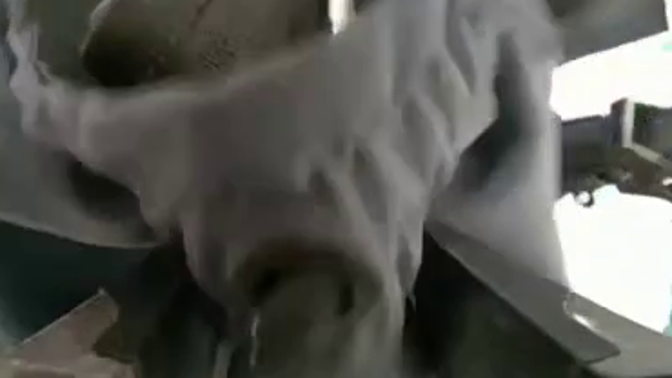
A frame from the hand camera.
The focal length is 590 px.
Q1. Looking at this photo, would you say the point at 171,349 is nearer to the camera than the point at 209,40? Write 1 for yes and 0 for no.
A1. 1

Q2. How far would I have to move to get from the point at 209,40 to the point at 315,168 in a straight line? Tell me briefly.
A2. They're about 1.1 in apart.

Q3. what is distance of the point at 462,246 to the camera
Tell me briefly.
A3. 3.7 in from the camera.

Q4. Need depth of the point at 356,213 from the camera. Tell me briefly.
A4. Around 3.4 in.

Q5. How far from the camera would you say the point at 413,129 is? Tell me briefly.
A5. It's 3.7 in away.

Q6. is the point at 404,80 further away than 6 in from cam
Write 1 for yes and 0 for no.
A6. 0

